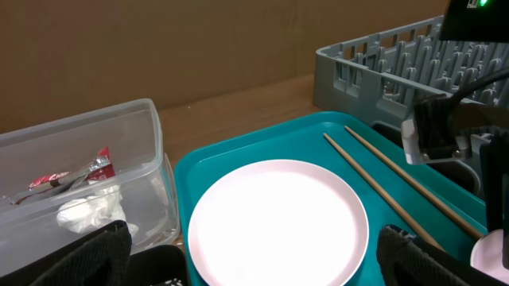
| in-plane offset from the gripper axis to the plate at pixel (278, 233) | 2.6 cm right, 13.7 cm down |
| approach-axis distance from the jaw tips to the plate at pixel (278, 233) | 13.5 cm |
